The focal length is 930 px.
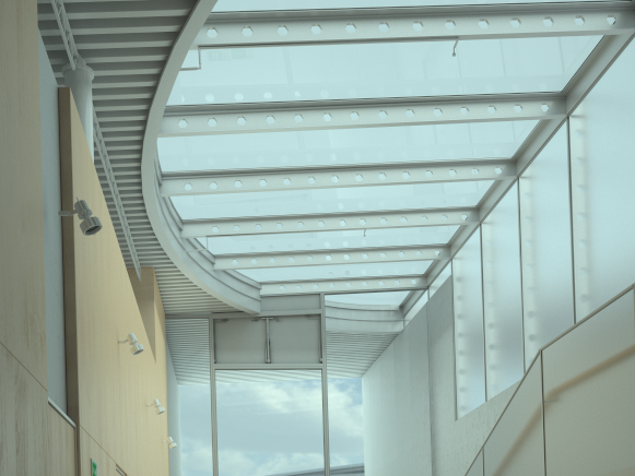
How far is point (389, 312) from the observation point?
17.3 m

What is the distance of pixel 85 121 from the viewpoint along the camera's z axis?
8.20 m

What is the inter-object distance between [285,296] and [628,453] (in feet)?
40.3

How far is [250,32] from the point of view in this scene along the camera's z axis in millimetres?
9319

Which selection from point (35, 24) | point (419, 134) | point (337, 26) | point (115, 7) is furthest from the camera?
point (419, 134)

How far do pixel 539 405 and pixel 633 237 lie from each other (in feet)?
9.79

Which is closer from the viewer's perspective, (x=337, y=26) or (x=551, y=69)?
(x=337, y=26)

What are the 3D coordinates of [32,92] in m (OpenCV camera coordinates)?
(-1.35, -0.64, 4.93)

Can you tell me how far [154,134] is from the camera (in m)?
9.78

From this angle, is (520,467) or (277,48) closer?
(520,467)

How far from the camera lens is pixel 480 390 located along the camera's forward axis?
45.3ft

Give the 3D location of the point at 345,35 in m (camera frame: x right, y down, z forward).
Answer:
(0.25, -1.66, 9.17)

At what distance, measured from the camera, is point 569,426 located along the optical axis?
609 centimetres

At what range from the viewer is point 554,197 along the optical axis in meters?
11.3

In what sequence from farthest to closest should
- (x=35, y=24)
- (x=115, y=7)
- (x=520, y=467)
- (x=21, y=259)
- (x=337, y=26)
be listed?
(x=337, y=26) → (x=115, y=7) → (x=520, y=467) → (x=35, y=24) → (x=21, y=259)

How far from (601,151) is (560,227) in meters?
1.22

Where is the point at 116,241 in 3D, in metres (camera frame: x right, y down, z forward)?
(-1.77, 0.05, 8.67)

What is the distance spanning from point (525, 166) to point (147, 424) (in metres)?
5.65

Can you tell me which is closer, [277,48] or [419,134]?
[277,48]

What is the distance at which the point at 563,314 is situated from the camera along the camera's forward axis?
35.1ft

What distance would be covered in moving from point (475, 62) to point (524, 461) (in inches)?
184

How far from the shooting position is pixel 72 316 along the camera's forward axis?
585 cm

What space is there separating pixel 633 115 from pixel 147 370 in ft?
20.0
